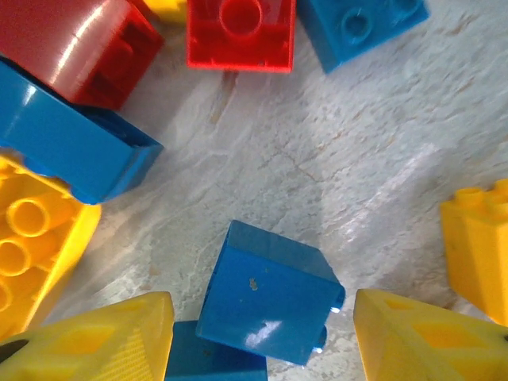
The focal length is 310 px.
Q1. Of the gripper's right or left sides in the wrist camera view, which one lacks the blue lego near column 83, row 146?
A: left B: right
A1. B

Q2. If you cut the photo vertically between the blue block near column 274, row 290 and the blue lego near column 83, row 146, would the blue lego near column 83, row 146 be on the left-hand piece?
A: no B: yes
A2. B

